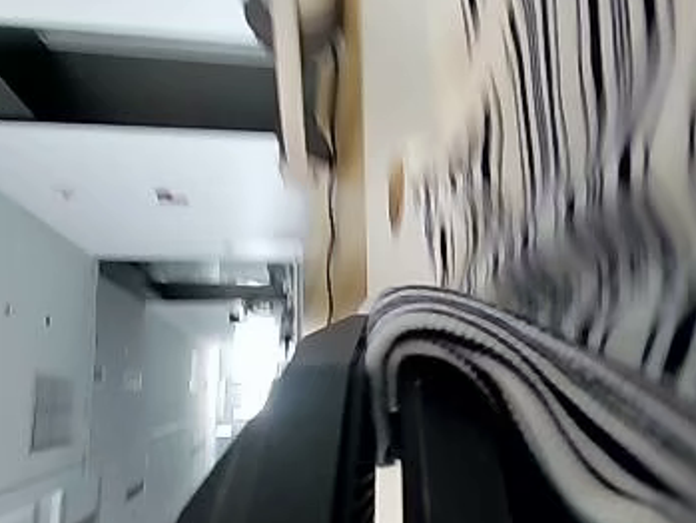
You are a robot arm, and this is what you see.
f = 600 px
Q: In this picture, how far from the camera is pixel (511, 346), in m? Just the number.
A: 0.074
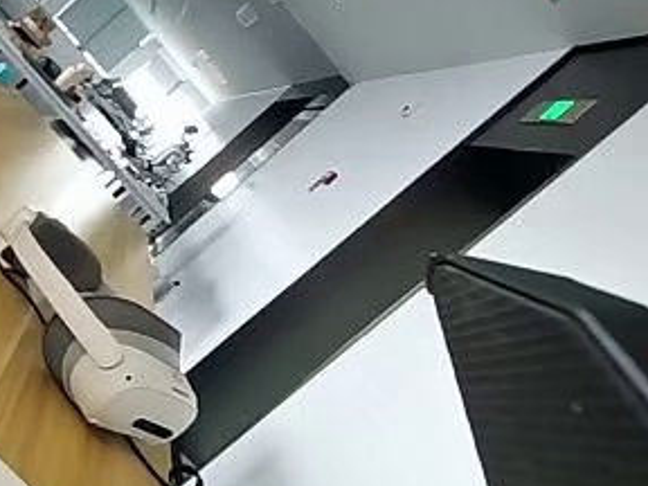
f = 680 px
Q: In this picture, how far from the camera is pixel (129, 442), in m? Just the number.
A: 0.643
